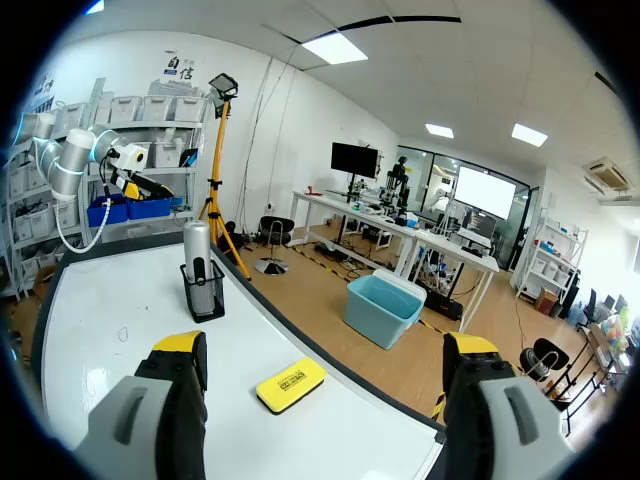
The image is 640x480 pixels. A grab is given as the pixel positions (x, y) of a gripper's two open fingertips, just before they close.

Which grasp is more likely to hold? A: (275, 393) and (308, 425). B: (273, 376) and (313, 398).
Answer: B

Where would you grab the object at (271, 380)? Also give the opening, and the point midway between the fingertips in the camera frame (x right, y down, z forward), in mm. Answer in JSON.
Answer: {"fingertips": [[264, 378], [297, 414]], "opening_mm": 79, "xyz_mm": [-67, 223, 247]}

